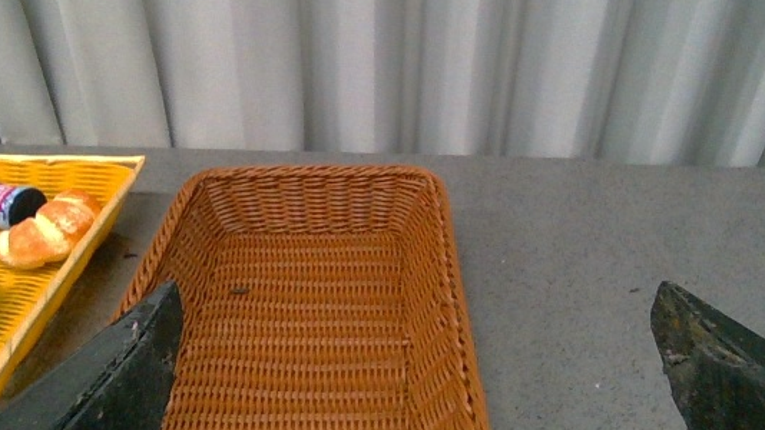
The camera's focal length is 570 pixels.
up or down in the cam view to aim at the basket at (327, 386)
(A) down
(B) up
-> A
Sideways distance, fingertips to the basket at (327, 386)?
(A) left 31 millimetres
(B) right 31 millimetres
-> A
